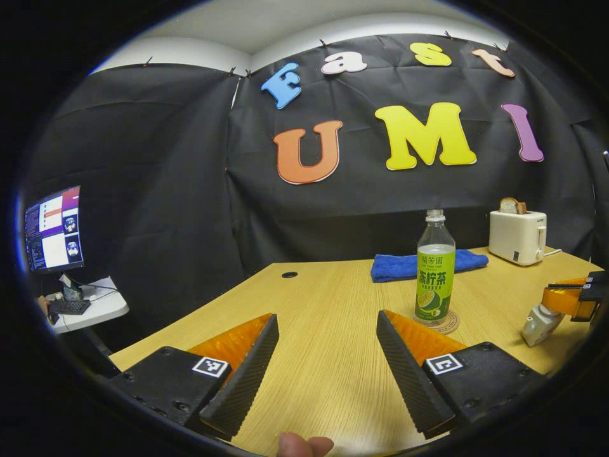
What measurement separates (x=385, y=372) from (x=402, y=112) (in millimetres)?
804

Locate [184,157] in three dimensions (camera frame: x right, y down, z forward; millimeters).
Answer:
(-511, -334, 695)

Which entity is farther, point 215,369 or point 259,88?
point 259,88

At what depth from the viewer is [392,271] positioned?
474 mm

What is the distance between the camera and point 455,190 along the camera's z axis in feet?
1.668

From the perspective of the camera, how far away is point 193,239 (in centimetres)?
71.8

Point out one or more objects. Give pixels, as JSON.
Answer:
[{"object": "monitor", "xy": [53, 228]}]

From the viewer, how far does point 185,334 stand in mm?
284

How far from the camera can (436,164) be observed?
0.526 meters

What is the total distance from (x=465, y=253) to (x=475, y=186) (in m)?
0.263

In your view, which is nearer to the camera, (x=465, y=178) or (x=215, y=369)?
(x=215, y=369)

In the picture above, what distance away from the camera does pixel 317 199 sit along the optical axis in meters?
0.708

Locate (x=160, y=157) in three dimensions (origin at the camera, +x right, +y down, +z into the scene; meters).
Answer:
(-0.591, -0.326, 0.621)

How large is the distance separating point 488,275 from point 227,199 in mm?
962

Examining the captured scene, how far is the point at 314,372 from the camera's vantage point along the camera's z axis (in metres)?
0.191

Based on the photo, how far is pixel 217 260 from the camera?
2.558 ft

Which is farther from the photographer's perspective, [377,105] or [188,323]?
[377,105]

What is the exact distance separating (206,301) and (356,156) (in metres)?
0.858
